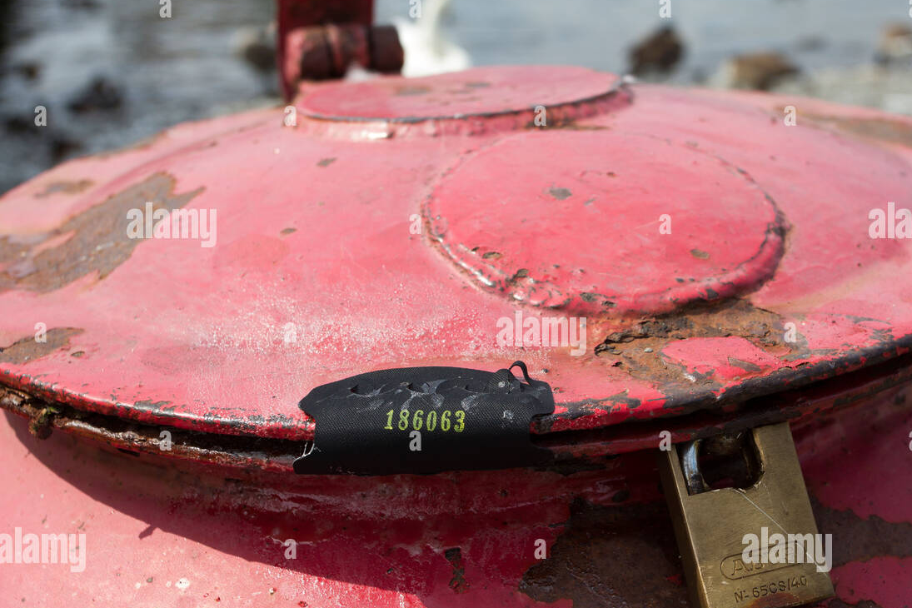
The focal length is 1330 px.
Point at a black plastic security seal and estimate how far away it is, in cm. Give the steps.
Location: (426, 421)
Endpoints: (315, 431), (553, 409)
Size in pixels = √((553 − 315)² + (431 − 409)²) = 239 px
Real size ≈ 6.7 cm
Distance = focal length × real size / size in pixels = 1330 × 6.7 / 239 = 37.3 cm
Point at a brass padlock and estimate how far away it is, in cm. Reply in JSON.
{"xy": [747, 531], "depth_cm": 39.0}
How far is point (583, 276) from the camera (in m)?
0.410
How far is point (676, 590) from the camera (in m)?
0.402
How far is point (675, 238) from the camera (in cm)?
42.5
